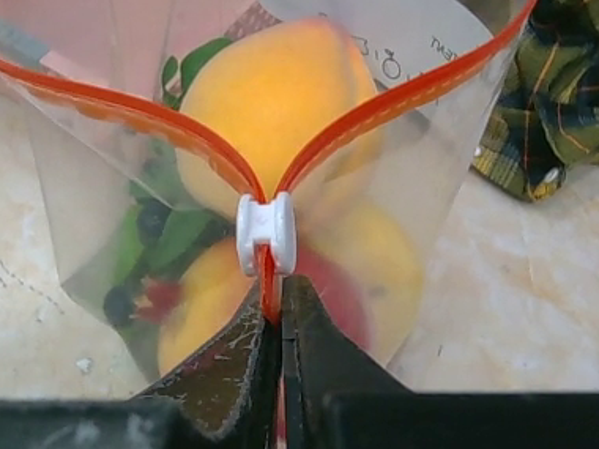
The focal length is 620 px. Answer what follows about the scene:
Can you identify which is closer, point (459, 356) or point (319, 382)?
point (319, 382)

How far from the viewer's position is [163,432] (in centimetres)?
3.3

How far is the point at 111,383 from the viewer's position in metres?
0.328

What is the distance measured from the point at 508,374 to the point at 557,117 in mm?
201

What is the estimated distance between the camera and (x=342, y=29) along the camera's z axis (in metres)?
0.229

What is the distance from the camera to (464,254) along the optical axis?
41.9cm

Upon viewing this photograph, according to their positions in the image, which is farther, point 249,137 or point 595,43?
point 595,43

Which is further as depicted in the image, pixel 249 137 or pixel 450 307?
pixel 450 307

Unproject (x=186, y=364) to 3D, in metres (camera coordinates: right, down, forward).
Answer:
(-0.017, 0.021, 0.093)

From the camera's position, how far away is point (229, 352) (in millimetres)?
97

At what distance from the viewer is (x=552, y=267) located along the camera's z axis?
429 mm

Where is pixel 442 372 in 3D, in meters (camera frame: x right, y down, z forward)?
(0.085, 0.088, 0.372)

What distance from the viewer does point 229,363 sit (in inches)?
3.65

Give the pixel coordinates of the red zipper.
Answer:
[96, 96]

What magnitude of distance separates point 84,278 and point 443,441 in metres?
0.338

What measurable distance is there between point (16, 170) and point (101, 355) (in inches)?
5.16

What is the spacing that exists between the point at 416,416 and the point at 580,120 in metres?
0.482

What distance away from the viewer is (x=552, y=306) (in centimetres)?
41.2
